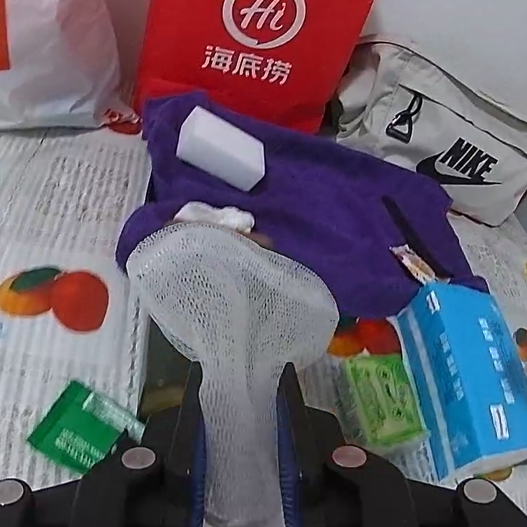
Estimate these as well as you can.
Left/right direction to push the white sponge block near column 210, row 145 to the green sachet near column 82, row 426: left.
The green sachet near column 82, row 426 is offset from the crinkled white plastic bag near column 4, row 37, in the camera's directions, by 4.0 inches to the right, 11.2 inches down and 1.9 inches back.
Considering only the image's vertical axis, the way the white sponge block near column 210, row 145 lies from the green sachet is up.
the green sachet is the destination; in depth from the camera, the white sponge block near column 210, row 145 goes closer
